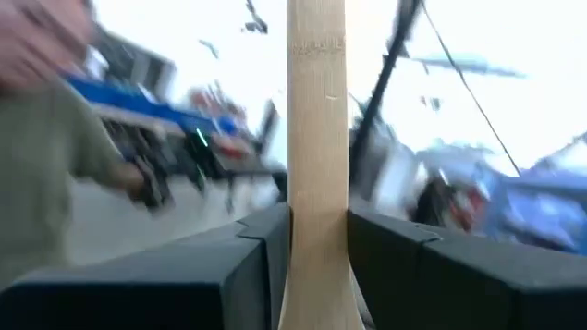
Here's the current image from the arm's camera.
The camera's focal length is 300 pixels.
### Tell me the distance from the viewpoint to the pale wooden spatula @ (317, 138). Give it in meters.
0.102 meters

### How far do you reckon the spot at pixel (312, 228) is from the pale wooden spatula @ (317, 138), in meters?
0.031 meters

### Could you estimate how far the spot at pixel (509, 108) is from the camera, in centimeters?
268.1 centimeters

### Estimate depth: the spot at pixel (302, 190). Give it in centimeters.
10.0 centimeters

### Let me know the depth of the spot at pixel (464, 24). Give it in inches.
106.8 inches

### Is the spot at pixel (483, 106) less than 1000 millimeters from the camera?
no

